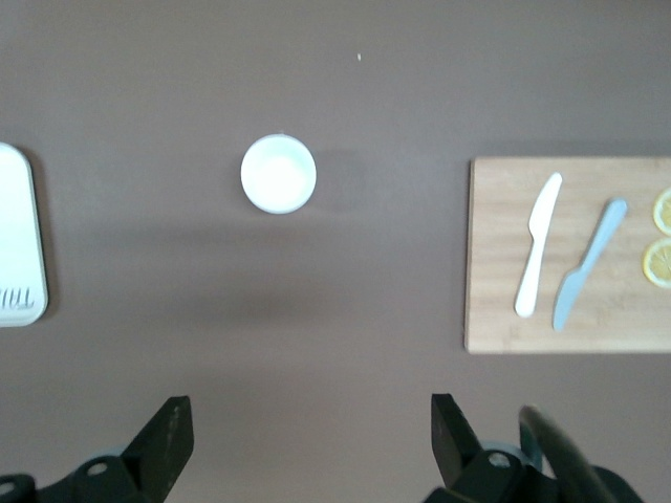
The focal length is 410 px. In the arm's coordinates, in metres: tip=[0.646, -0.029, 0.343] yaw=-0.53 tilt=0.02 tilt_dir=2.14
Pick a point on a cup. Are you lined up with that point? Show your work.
Cup: pixel (278, 174)
Spot straight below the gripper: (330, 271)
Offset right in the image ≈ -0.051 m
Offset up in the image ≈ 0.115 m
Image right, in the arm's axes = (cos(yaw), sin(yaw)) = (cos(-0.53), sin(-0.53)) = (0.863, -0.506)
Image up, in the arm's axes = (-sin(yaw), cos(yaw)) = (0.506, 0.863)
Move = offset right · image right + offset up · image up = -0.051 · (0.863, -0.506) + 0.115 · (0.506, 0.863) = (0.014, 0.125) m
Target = tip + move = (0.646, -0.029) + (0.014, 0.125) = (0.660, 0.096) m
Distance to move = √(0.014² + 0.125²) = 0.126 m
Lined up (within 0.02 m)? 0.126 ≥ 0.02, so no
